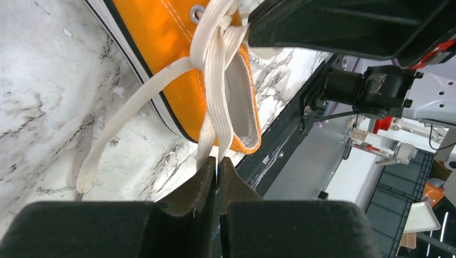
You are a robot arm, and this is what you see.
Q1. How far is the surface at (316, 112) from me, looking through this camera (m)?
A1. 0.462 m or so.

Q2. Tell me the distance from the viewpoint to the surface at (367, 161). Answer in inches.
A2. The camera is 97.4 in from the surface at (367, 161).

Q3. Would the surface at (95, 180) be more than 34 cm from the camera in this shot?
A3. No

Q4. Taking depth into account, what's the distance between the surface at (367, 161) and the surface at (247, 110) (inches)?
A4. That's roughly 107.9 in.

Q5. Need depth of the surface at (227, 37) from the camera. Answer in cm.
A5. About 12.2 cm.

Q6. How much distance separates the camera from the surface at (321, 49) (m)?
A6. I'd estimate 0.128 m.

